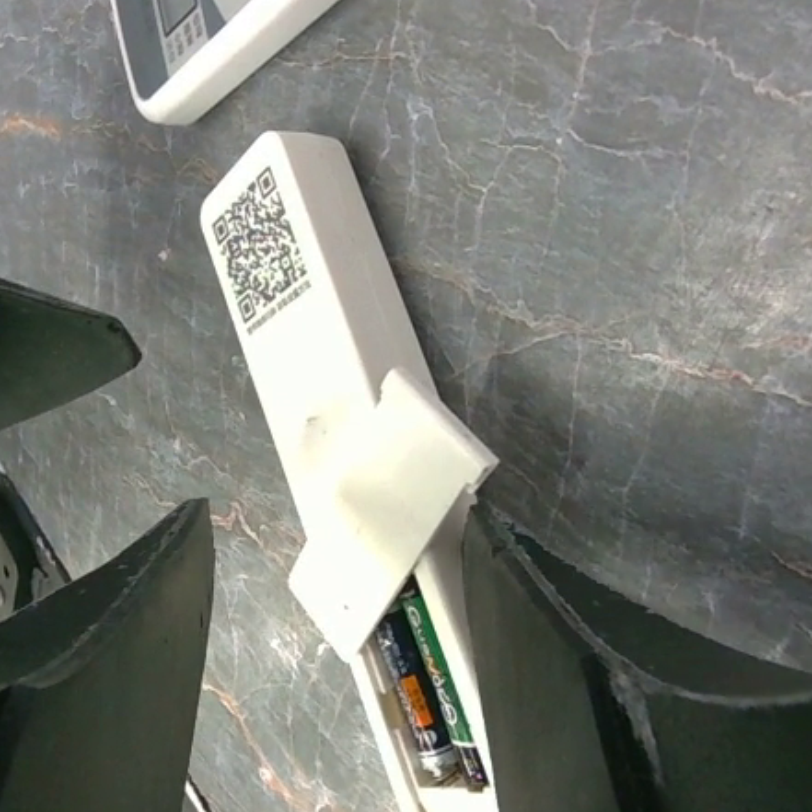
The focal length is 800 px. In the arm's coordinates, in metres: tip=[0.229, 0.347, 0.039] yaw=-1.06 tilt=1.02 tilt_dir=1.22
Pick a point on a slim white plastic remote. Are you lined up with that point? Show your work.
Slim white plastic remote: at (385, 459)
Where the gripper would land, going straight down: (372, 504)
Error right in the picture: about 0.005 m
Error up in the picture: about 0.010 m
Picture right, in the arm's axes = (cos(yaw), sin(yaw)) = (cos(-1.06), sin(-1.06)) = (0.489, -0.872)
Picture up, in the arm's axes = (-sin(yaw), cos(yaw)) = (0.872, 0.489)
Move = error right * picture right + error up * picture up = 0.005 * (0.489, -0.872) + 0.010 * (0.872, 0.489) = (0.011, 0.001) m
Goal = tip + move = (0.229, 0.347) + (0.011, 0.001) = (0.240, 0.348) m
Distance to move = sqrt(0.011^2 + 0.001^2) = 0.011 m
Lined up (within 0.02 m)? 0.011 < 0.02, so yes
